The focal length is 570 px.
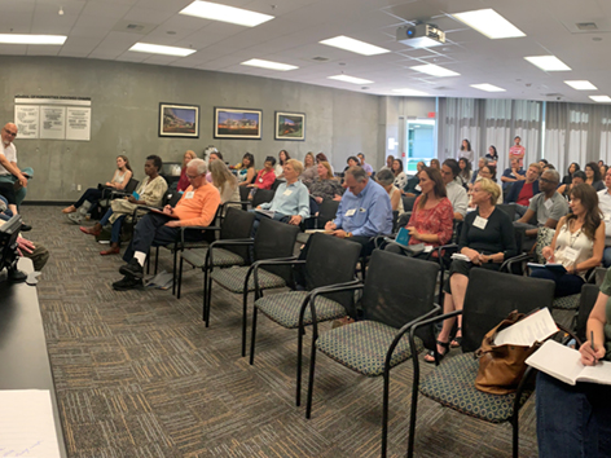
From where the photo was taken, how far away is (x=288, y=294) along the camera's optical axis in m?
3.62

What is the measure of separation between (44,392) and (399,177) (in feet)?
31.1

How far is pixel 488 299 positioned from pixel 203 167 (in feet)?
11.8

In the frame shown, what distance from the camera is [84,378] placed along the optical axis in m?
3.41

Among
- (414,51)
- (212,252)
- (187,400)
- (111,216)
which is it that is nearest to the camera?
(187,400)

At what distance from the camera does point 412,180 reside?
31.0 ft

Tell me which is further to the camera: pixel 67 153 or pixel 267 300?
pixel 67 153

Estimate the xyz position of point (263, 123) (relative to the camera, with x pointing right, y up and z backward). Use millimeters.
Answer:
(-986, 2519, -13763)

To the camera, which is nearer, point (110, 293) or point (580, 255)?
point (580, 255)

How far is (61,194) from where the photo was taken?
38.8ft

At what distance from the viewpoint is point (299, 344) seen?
284 cm

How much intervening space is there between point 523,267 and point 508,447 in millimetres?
1828

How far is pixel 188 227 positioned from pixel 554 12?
4875mm

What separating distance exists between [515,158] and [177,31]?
783cm

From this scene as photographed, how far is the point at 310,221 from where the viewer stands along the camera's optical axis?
621 centimetres

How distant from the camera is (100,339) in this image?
4.06 m

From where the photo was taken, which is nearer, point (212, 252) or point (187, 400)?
point (187, 400)

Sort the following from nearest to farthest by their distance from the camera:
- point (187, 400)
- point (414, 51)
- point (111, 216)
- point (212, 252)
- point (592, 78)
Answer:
point (187, 400) → point (212, 252) → point (111, 216) → point (414, 51) → point (592, 78)

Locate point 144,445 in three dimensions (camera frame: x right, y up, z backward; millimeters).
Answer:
(-727, -983, -2652)

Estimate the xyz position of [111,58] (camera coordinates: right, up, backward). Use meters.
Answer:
(-3.79, 3.36, -11.56)

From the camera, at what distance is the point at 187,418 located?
2.92m

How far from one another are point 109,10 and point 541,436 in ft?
24.4

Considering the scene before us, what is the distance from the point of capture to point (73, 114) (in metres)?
11.7
